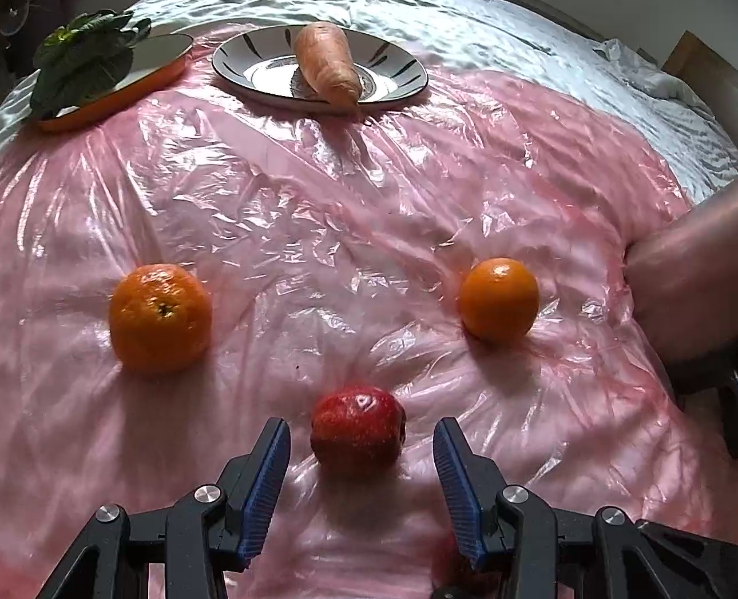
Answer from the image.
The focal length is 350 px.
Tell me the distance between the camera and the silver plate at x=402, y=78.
Approx. 287 mm
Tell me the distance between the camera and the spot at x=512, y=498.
Approx. 70 mm
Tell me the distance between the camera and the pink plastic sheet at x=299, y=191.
Approx. 175 mm
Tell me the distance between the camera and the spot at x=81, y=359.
Approx. 112 mm
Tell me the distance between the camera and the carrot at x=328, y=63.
Approx. 205 mm
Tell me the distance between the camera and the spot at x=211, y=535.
Approx. 61 mm
